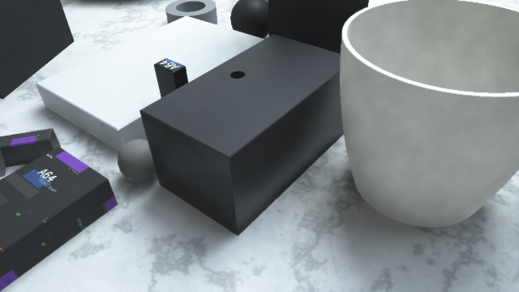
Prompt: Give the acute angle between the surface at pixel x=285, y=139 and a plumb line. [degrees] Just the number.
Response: 0

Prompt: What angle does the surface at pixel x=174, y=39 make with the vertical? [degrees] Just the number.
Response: 90

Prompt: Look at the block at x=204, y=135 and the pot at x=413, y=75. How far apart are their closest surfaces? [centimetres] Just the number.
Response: 0.8

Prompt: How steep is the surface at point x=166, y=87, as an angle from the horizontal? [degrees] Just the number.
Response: 90

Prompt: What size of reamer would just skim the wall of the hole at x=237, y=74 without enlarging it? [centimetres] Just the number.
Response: 0.9

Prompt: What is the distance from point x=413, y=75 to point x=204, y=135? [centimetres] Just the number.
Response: 14.0

